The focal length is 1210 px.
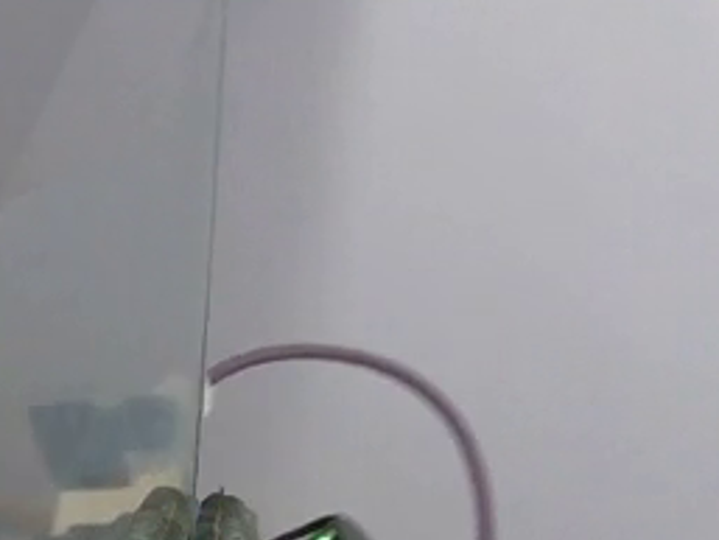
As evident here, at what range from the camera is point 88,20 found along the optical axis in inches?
41.80

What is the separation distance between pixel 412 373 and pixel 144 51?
1.173 feet

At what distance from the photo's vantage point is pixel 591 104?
3.085ft

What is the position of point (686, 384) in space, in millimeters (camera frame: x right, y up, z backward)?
(241, -87, -920)

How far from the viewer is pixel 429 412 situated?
97.1 cm

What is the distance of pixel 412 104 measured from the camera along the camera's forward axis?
974mm

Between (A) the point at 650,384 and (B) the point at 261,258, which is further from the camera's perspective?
(B) the point at 261,258

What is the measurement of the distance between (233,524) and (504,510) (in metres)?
0.857

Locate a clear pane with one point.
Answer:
[60, 334]

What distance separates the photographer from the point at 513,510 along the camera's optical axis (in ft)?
3.132

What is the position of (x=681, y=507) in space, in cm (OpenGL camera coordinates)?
(24.0, -18.0, -92.1)

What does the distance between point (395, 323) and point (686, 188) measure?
0.241 meters

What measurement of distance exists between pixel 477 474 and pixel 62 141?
1.511ft

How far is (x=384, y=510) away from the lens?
98.3 centimetres

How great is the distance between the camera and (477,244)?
96.0 centimetres

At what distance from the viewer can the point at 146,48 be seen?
3.399 feet
